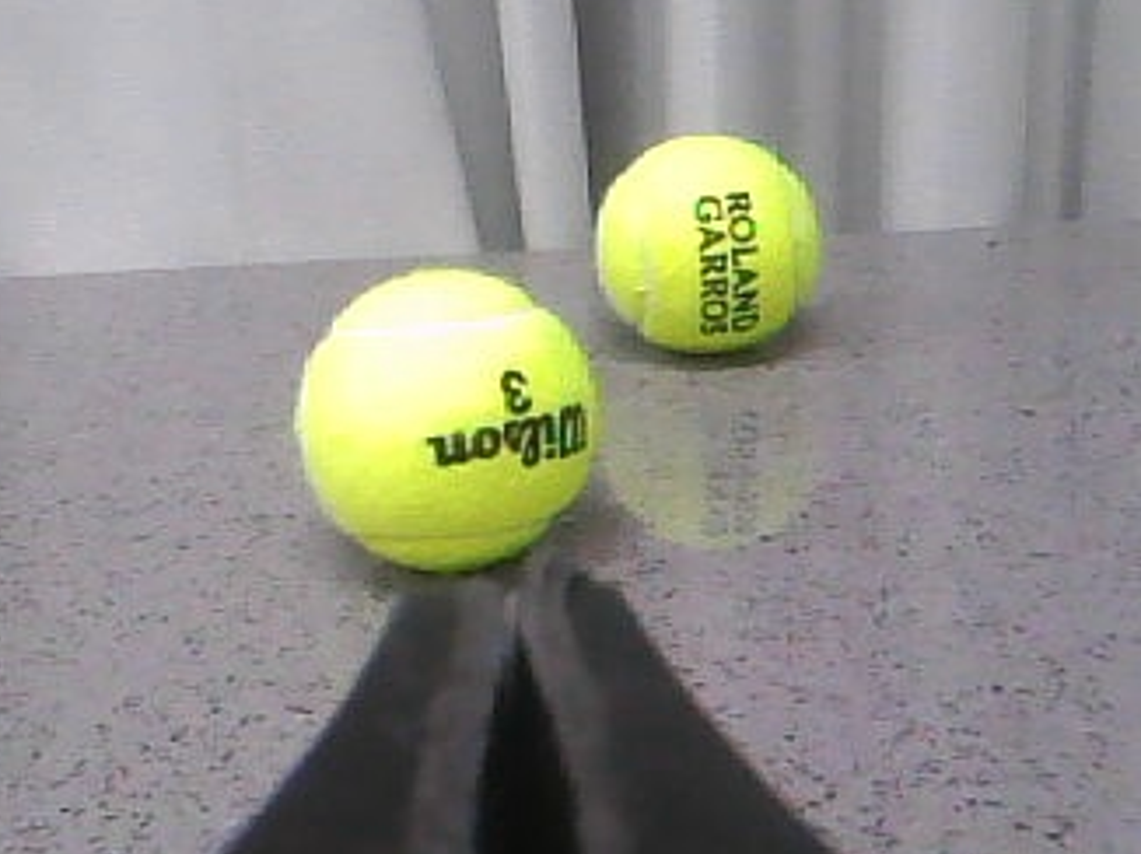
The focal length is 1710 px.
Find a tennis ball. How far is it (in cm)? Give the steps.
Position in the image: (446, 411)
Endpoints: (339, 525), (552, 312)
Size in pixels = sqrt((552 - 339)^2 + (525 - 312)^2) = 301 px
Real size ≈ 6.8 cm
Distance from the camera = focal length * real size / size in pixels = 1710 * 6.8 / 301 = 38.6 cm
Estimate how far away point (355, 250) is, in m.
0.676
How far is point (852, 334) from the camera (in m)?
0.551
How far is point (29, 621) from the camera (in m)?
0.392
